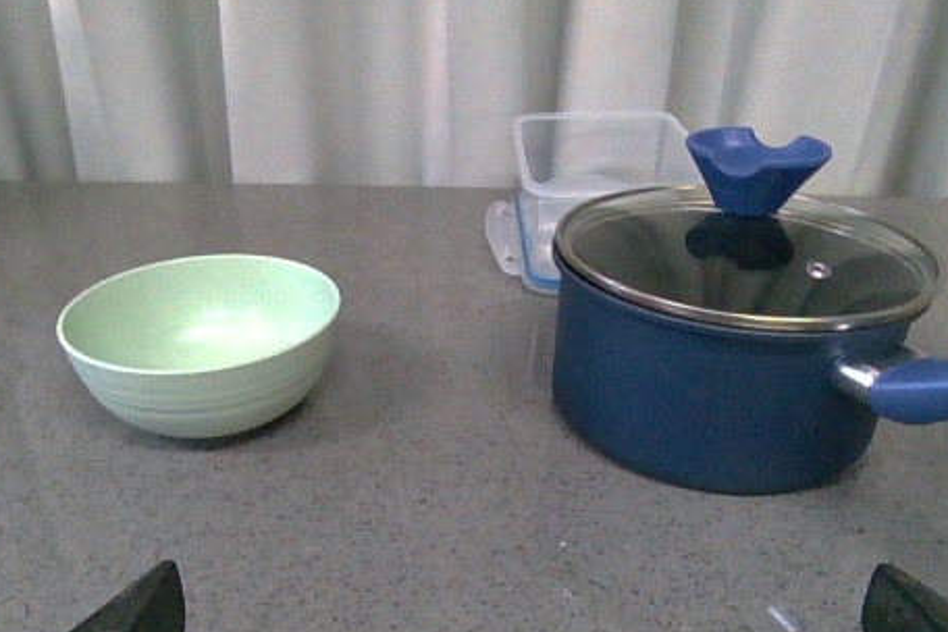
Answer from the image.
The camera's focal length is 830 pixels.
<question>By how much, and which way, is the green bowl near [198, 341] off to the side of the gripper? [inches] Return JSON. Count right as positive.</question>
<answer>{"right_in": -5.7}</answer>
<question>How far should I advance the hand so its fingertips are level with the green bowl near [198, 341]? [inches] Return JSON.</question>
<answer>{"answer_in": 13.4}</answer>
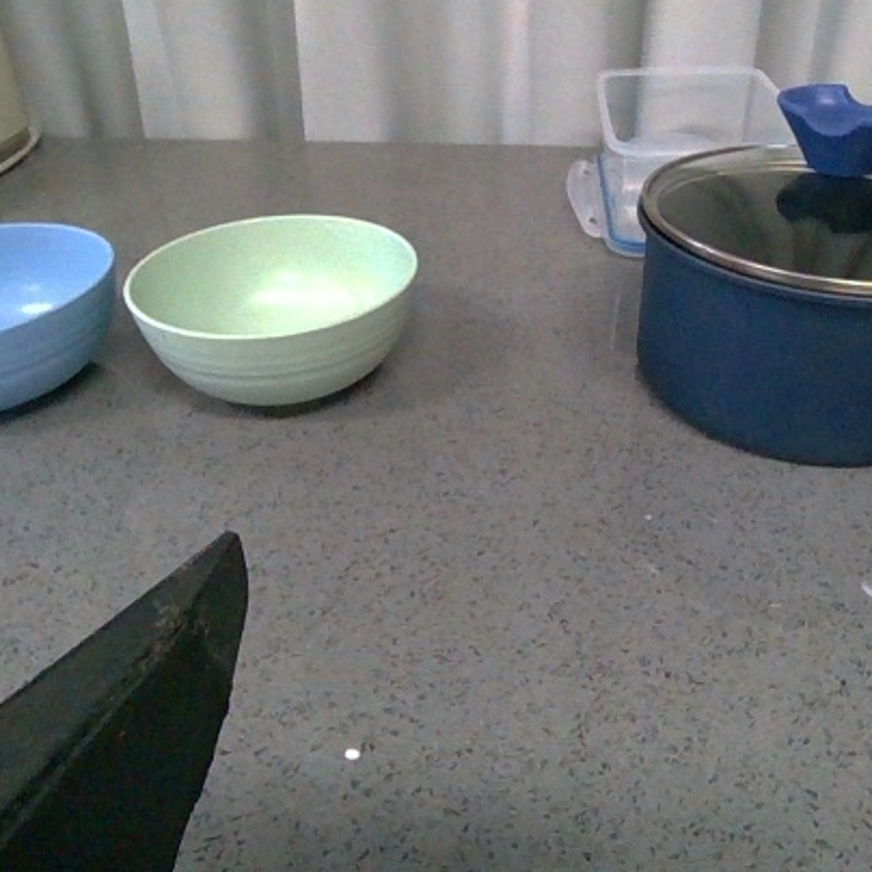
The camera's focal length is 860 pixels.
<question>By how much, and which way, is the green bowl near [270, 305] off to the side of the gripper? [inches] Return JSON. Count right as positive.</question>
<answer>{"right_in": -5.5}</answer>
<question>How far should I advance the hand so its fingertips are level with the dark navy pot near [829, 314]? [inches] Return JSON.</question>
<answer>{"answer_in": 8.4}</answer>
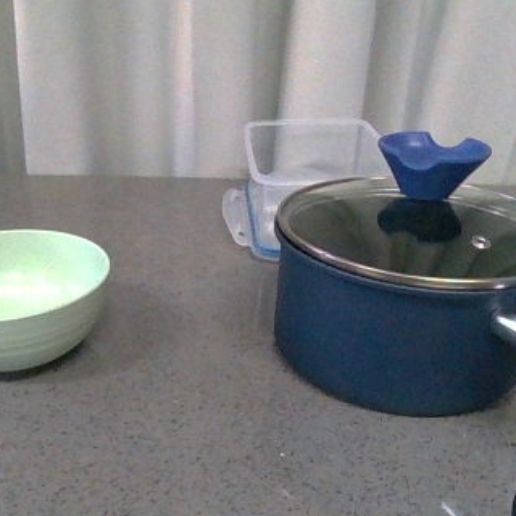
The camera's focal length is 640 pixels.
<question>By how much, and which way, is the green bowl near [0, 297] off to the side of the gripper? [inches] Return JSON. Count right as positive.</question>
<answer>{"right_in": -5.6}</answer>
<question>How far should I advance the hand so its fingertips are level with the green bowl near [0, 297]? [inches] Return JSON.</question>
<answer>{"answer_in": 13.4}</answer>
